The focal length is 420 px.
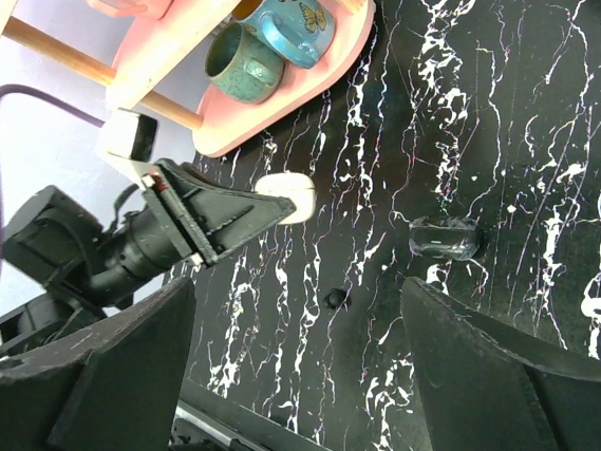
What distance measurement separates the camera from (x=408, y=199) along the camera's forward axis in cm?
44.2

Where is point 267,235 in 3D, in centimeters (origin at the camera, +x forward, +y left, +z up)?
(58.8, 4.6, -1.4)

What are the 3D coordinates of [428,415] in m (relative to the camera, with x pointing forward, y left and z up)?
(0.119, -0.037, -0.056)

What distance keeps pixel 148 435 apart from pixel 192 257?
0.812ft

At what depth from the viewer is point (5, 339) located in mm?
340

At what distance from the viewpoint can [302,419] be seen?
1.497ft

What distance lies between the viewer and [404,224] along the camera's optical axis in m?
0.436

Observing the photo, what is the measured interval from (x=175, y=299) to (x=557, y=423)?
10.2cm

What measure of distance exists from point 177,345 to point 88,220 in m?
0.270

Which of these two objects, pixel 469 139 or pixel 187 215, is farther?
pixel 469 139

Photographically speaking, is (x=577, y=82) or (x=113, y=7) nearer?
(x=577, y=82)

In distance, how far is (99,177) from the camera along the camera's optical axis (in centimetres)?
73.2

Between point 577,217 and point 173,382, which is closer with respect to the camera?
point 173,382

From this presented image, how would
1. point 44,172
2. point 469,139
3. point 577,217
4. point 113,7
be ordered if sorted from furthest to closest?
point 44,172, point 113,7, point 469,139, point 577,217

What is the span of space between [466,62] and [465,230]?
195 mm

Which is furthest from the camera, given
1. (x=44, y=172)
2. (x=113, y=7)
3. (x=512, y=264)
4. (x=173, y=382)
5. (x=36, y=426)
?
(x=44, y=172)

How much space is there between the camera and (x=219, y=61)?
62.6cm

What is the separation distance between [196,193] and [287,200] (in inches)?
3.07

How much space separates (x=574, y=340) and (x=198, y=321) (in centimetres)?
50.8

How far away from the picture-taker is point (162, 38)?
545 millimetres

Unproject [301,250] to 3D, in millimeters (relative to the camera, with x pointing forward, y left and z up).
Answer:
(532, -1, -33)

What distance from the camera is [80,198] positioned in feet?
2.331

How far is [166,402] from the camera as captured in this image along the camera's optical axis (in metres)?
0.117
